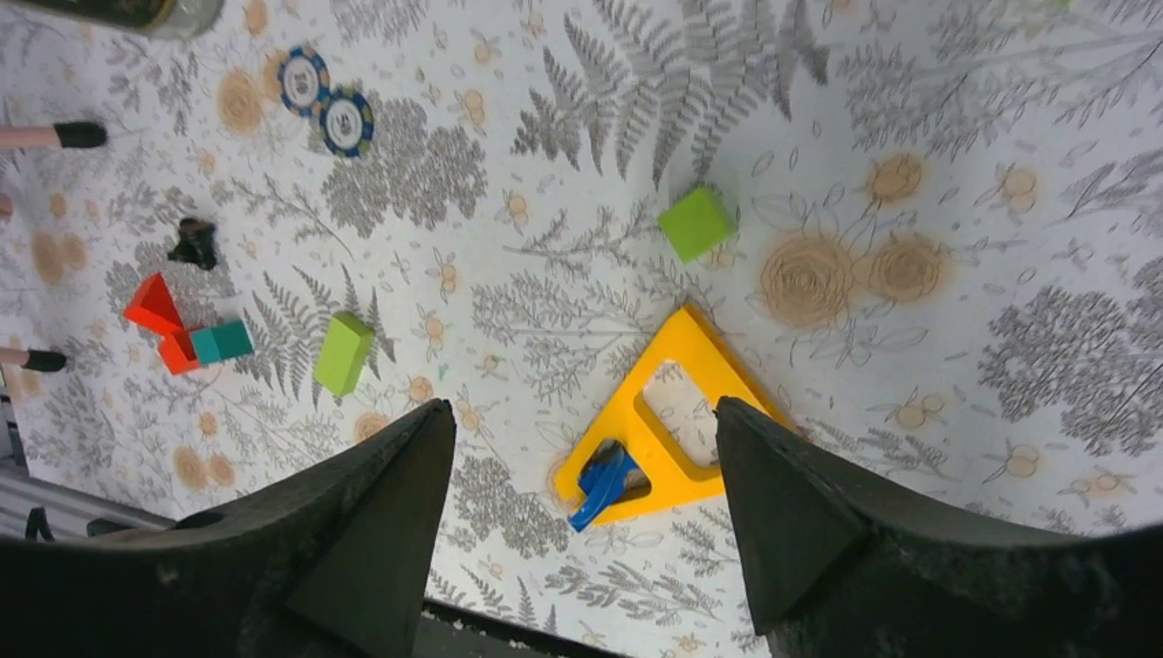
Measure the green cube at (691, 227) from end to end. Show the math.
Actual size ≈ 2.7 cm
Edges: (670, 242), (722, 206)
Apparent size = √((722 − 670)² + (242 − 206)²) = 63 px
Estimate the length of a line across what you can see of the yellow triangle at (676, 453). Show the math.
Actual size ≈ 7.2 cm
Edges: (617, 391), (716, 495)
Apparent size = √((716 − 617)² + (495 − 391)²) = 144 px
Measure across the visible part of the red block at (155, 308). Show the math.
Actual size ≈ 3.0 cm
Edges: (132, 320), (171, 301)
Apparent size = √((171 − 132)² + (320 − 301)²) = 43 px
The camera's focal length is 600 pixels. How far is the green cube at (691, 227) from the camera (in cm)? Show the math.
Depth = focal length × actual size ÷ apparent size = 600 × 2.7 ÷ 63 = 25.7 cm
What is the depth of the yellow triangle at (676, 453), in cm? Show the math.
Depth = focal length × actual size ÷ apparent size = 600 × 7.2 ÷ 144 = 30.0 cm
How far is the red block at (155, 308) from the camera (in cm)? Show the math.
Depth = focal length × actual size ÷ apparent size = 600 × 3.0 ÷ 43 = 41.9 cm
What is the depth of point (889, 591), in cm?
6.3
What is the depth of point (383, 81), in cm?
33.7
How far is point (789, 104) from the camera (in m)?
0.260
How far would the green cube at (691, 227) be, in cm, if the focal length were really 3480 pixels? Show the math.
Depth = focal length × actual size ÷ apparent size = 3480 × 2.7 ÷ 63 = 149.1 cm
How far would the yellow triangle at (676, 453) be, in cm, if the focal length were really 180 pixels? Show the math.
Depth = focal length × actual size ÷ apparent size = 180 × 7.2 ÷ 144 = 9.0 cm
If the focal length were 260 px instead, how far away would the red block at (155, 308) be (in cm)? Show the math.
Depth = focal length × actual size ÷ apparent size = 260 × 3.0 ÷ 43 = 18.1 cm
